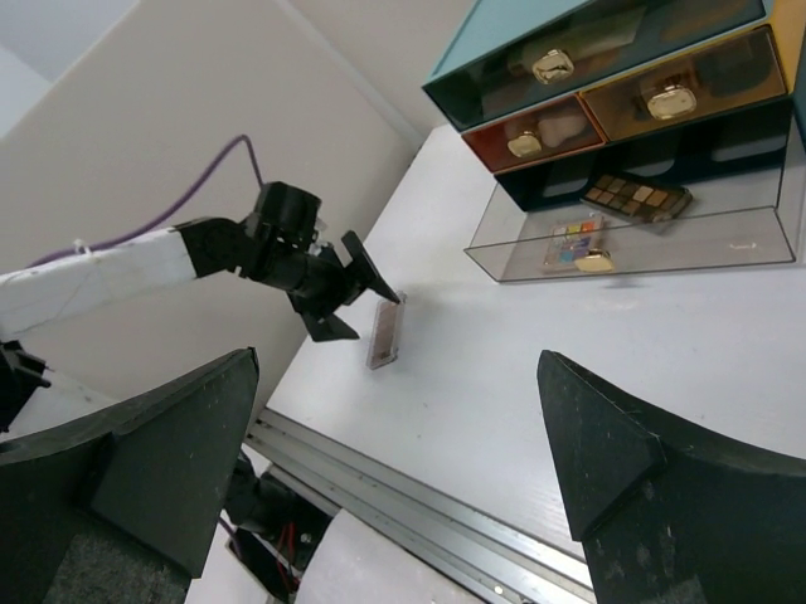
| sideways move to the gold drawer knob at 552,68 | 14 centimeters to the right. |
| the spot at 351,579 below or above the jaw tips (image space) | Below. |
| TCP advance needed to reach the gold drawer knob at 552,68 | 39 centimeters. |
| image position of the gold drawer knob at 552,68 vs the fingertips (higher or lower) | Higher. |
